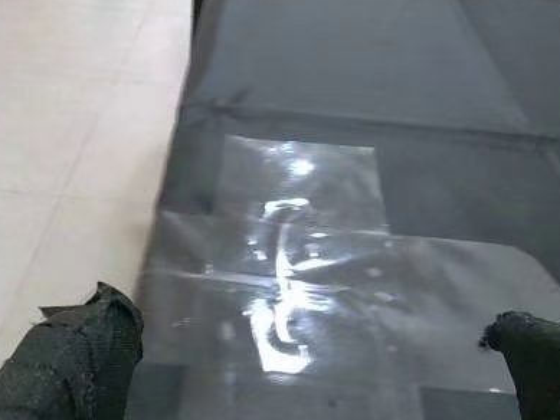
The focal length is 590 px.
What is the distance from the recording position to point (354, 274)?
0.198 metres

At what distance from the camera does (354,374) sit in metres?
0.167

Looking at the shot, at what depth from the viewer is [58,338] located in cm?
7.8

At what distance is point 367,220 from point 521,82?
0.160 m

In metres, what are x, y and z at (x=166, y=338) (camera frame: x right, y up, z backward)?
(-0.033, -0.038, -0.169)

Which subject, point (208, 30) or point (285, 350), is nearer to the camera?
point (285, 350)

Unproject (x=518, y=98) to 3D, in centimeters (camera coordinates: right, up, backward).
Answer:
(12.5, 5.8, -30.8)

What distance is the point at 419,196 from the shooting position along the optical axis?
236 millimetres

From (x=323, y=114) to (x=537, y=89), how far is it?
0.127 metres

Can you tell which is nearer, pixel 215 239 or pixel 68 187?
pixel 215 239

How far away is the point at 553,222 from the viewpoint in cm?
23.1

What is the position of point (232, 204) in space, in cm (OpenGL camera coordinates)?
(-1.8, 0.2, -21.9)

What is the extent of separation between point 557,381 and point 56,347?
7.0cm

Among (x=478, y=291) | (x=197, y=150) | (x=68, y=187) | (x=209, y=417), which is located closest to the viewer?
(x=209, y=417)

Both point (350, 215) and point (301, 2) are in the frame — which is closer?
point (350, 215)

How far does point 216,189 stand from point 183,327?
6.7 centimetres

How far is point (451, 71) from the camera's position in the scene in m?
0.326

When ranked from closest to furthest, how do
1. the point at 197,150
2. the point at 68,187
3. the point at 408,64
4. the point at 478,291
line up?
the point at 478,291
the point at 197,150
the point at 408,64
the point at 68,187

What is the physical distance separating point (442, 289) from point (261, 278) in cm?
6.2

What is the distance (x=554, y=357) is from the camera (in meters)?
0.083

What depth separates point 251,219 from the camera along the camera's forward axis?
214 millimetres

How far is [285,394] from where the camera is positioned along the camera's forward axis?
159 millimetres
